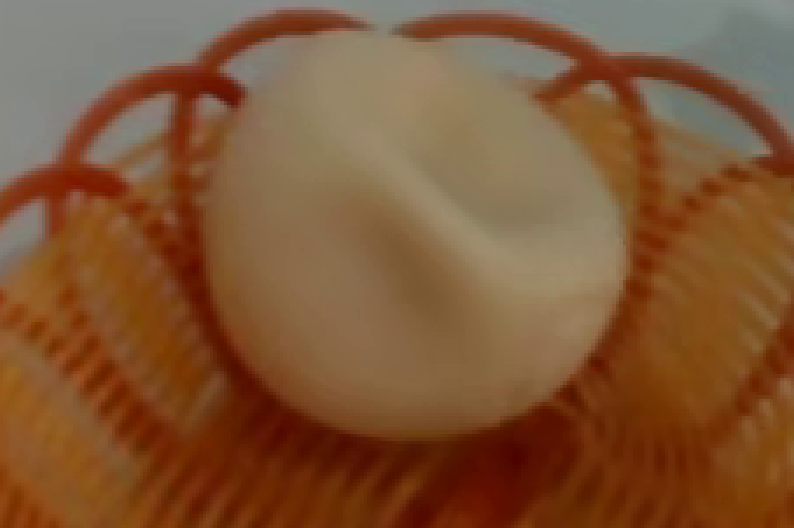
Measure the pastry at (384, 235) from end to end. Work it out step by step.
Real size ≈ 5.8 cm
Edge pixels: (215, 163), (607, 331)
Size in pixels = √((607 - 215)² + (331 - 163)²) = 426 px
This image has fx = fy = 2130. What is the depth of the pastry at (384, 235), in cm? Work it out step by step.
Distance = focal length × real size / size in pixels = 2130 × 5.8 / 426 = 29.0 cm
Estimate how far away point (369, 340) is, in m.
0.282
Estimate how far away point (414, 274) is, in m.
0.279
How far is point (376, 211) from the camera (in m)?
0.278
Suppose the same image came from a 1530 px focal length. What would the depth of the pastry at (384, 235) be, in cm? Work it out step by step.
Distance = focal length × real size / size in pixels = 1530 × 5.8 / 426 = 20.8 cm
